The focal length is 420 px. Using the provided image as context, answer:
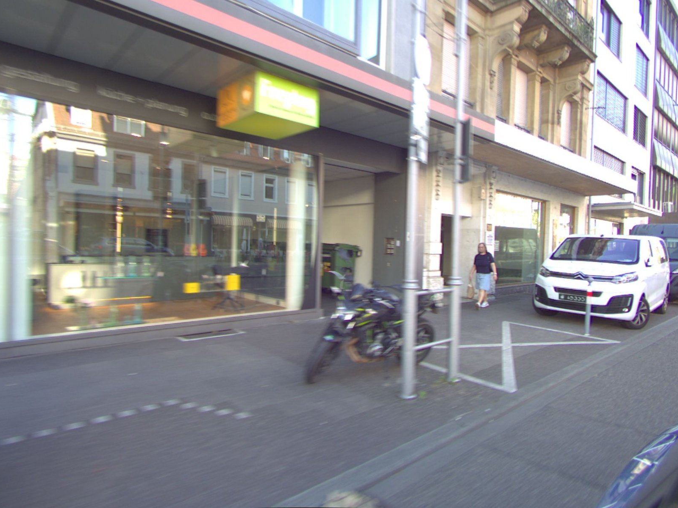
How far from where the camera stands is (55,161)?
9.37 metres

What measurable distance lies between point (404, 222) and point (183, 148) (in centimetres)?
491

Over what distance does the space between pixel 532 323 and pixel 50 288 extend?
8.99 m

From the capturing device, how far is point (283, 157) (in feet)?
25.9

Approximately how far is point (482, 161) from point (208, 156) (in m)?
7.17

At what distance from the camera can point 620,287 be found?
333 inches

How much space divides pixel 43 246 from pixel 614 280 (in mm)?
12226

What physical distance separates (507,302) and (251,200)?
8.49 metres

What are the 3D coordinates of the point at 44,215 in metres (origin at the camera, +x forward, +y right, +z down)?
(9.33, -6.88, -0.86)

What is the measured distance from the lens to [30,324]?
5.88 m

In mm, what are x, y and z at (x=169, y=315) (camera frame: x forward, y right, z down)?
(6442, -2675, 928)

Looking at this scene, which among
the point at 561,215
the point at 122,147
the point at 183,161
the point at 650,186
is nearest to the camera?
the point at 122,147

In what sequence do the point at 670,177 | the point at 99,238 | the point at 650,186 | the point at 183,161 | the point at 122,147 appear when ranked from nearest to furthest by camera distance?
the point at 122,147, the point at 183,161, the point at 99,238, the point at 650,186, the point at 670,177

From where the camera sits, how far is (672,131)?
96.4 feet

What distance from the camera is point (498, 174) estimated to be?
1220 centimetres

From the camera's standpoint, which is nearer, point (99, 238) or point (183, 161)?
point (183, 161)

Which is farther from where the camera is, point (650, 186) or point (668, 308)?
point (650, 186)

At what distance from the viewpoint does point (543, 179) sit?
14.8 m

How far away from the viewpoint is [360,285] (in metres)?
4.37

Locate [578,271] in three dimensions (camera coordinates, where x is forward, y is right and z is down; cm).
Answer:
(889, 481, 33)

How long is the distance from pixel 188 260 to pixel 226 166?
234 centimetres

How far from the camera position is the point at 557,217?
15.7m

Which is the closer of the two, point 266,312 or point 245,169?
point 266,312
